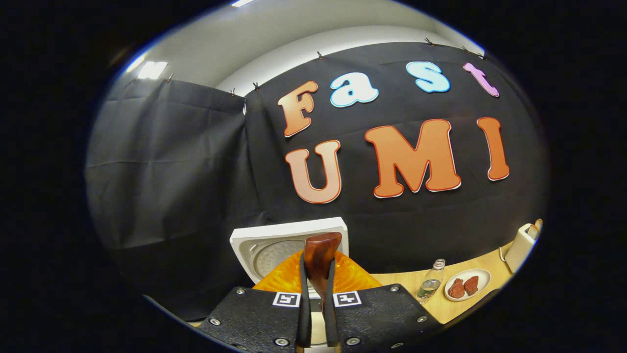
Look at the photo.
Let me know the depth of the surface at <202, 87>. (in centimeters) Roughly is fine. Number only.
66
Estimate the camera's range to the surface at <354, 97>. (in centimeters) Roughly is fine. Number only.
61
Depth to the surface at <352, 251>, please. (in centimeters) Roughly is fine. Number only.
65
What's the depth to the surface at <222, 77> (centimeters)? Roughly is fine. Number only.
132
